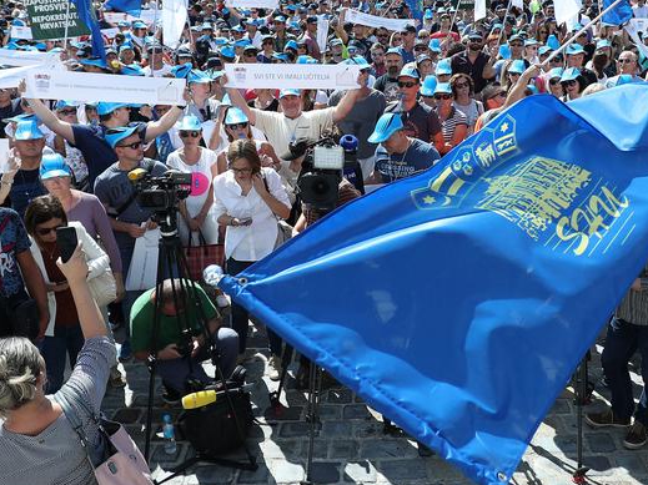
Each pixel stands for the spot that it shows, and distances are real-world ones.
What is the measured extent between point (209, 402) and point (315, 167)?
1.68 meters

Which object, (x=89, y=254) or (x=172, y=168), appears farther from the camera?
(x=172, y=168)

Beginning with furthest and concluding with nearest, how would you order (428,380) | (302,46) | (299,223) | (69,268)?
1. (302,46)
2. (299,223)
3. (69,268)
4. (428,380)

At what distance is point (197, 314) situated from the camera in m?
5.11

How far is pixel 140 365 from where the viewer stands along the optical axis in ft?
21.8

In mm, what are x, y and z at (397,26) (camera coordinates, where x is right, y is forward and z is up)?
(1330, 13054, 3847)

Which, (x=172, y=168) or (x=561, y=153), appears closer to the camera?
(x=561, y=153)

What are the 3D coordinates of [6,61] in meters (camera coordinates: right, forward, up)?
(-4.21, 10.40, 2.46)

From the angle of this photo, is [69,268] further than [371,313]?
Yes

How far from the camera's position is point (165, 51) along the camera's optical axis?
41.8 feet

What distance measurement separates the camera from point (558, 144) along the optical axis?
3.14 m

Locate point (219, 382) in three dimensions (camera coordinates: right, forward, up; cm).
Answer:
(-69, 534, -93)

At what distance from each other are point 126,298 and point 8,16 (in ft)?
62.6

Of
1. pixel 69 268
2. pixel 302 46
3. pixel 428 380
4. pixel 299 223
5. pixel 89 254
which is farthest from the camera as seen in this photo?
pixel 302 46

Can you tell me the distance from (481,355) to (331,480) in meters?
2.77

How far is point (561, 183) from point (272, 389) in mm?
3669

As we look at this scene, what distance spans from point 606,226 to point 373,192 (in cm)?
94

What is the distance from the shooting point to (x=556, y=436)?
5.29 metres

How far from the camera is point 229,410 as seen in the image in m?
5.20

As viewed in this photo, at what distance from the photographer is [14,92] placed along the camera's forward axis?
924 cm

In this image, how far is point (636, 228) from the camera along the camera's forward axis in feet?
9.18

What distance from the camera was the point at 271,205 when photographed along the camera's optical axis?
5722mm

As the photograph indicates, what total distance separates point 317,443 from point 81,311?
7.96 feet
